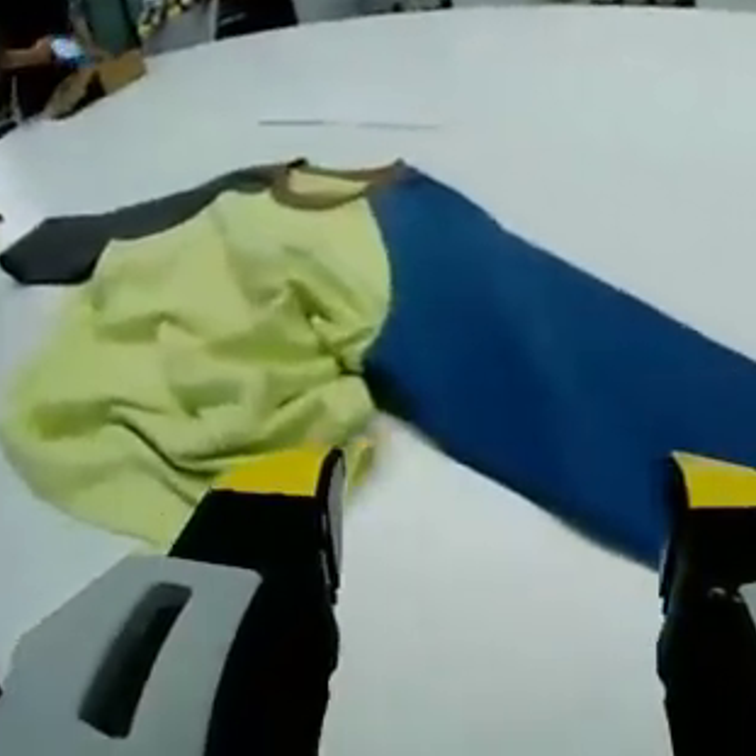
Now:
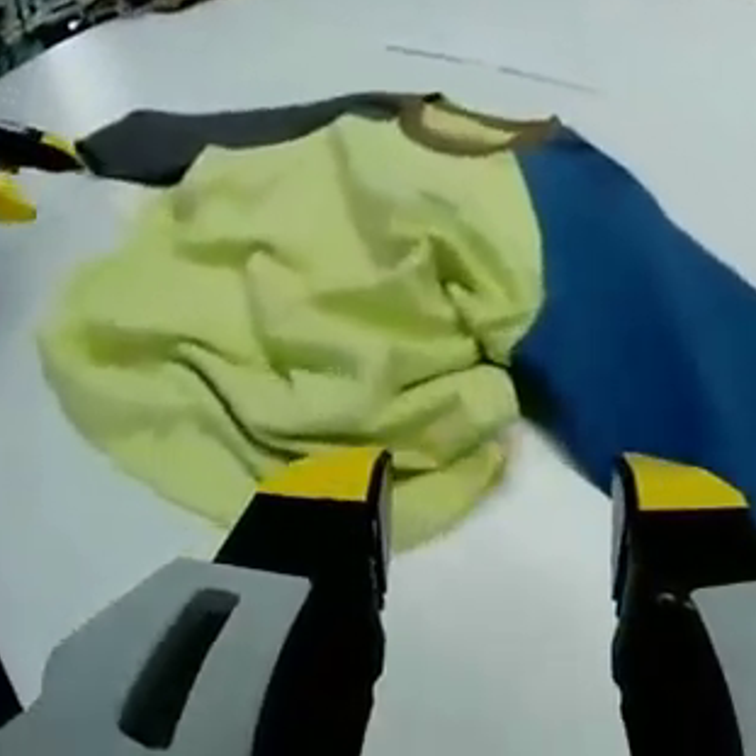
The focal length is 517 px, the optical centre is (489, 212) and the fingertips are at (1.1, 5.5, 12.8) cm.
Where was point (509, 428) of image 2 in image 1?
[375, 424]
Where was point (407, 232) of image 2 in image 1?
[274, 281]
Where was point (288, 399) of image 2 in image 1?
[198, 430]
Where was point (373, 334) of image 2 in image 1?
[253, 366]
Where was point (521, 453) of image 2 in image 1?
[391, 444]
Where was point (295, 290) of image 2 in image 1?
[194, 346]
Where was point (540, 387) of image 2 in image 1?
[392, 386]
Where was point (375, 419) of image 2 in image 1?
[261, 430]
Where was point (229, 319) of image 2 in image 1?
[148, 381]
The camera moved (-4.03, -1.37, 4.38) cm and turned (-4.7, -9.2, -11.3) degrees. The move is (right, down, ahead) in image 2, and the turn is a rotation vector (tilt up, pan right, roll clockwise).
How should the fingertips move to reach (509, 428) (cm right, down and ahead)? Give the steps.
In image 1: (375, 424)
Lens distortion: too large to triangulate
Depth ≈ 18.1 cm
Right of the camera ≈ 0.8 cm
Down from the camera ≈ 8.1 cm
From the fingertips = (right, down, depth) - fingertips = (0.8, 8.1, 18.1) - (1.1, 5.5, 12.8) = (-0.3, 2.6, 5.3) cm
Between the fingers? no
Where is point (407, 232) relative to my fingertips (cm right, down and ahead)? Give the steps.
In image 1: (274, 281)
Lens distortion: too large to triangulate
Depth ≈ 25.3 cm
Right of the camera = (x - centre x) × depth / focal length = (407 - 489) × 25.3 / 517 = -4.0 cm
Down from the camera = (y - centre y) × depth / focal length = (232 - 212) × 25.3 / 517 = 1.0 cm
From the fingertips = (right, down, depth) - fingertips = (-4.0, 1.0, 25.3) - (1.1, 5.5, 12.8) = (-5.1, -4.5, 12.5) cm
Between the fingers? no
